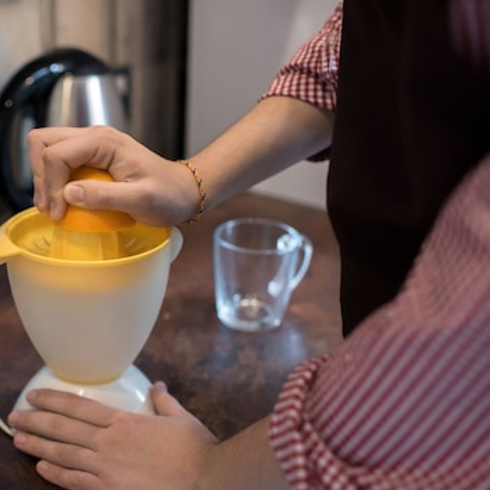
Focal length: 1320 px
From this vantage point, how far off is the spot at column 459, row 238?
Options: 159 cm | 81 cm | 113 cm | 57 cm
=> 81 cm
Estimate how far from the lens the spot at column 60, row 91 is.
Options: 501 cm | 140 cm | 265 cm | 74 cm
=> 140 cm
Kindly provide the distance between the glass mug at column 256, row 272 and the spot at column 198, row 51.
Options: 24 cm | 74 cm | 42 cm | 14 cm
=> 42 cm
What's the range from the camera to the glass mug?
Options: 512 cm | 1018 cm | 258 cm | 130 cm
=> 130 cm
Check: the spot at column 198, row 51 nearer than 300 cm to camera?
Options: Yes | No
=> Yes
For this image, is the spot at column 391, row 81 less than 130 cm away from the camera?
Options: No | Yes
=> Yes
